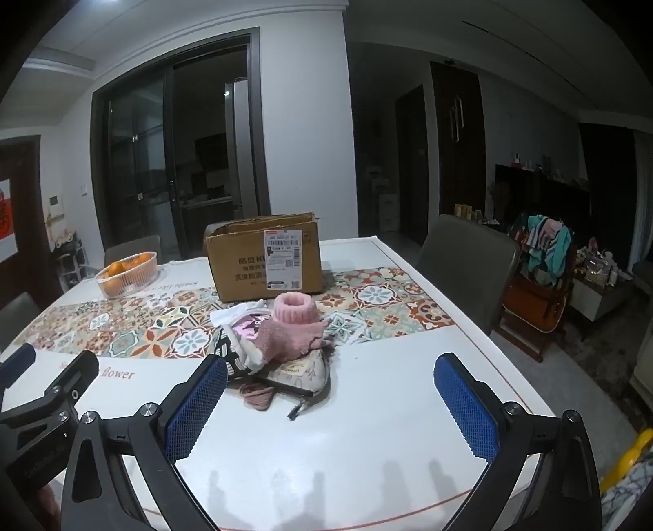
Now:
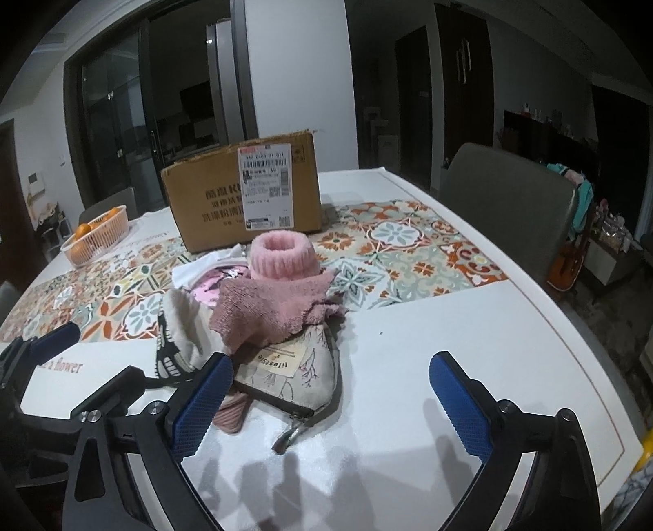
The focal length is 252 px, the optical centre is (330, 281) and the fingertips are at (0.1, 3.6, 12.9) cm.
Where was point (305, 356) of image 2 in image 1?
[309, 365]
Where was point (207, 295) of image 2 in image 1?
[244, 331]
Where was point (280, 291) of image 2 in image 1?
[295, 330]
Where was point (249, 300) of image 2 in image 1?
[278, 333]
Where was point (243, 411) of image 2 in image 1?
[270, 397]
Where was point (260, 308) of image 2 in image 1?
[284, 338]
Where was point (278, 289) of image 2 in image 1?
[293, 329]
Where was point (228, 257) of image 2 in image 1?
[255, 308]
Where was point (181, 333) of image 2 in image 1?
[240, 347]
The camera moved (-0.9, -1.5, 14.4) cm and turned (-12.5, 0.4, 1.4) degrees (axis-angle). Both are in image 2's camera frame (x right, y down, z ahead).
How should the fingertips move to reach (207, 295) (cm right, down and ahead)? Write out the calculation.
In image 1: (244, 331)
Lens distortion: too large to triangulate
Estimated depth ≈ 23.8 cm
Right of the camera ≈ -12.7 cm
Down from the camera ≈ 1.4 cm
Offset = (right, down, depth) − fingertips = (-12.7, 1.4, 23.8) − (0.1, 3.6, 12.9) = (-12.8, -2.2, 10.9) cm
Between the fingers? no
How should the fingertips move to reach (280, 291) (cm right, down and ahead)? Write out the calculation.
In image 1: (295, 330)
Lens distortion: too large to triangulate
Estimated depth ≈ 20.7 cm
Right of the camera = (x − centre x) × depth ÷ focal length = (280 − 330) × 20.7 ÷ 252 = -4.1 cm
Down from the camera = (y − centre y) × depth ÷ focal length = (291 − 281) × 20.7 ÷ 252 = 0.8 cm
Offset = (right, down, depth) − fingertips = (-4.1, 0.8, 20.7) − (0.1, 3.6, 12.9) = (-4.2, -2.8, 7.8) cm
Between the fingers? no
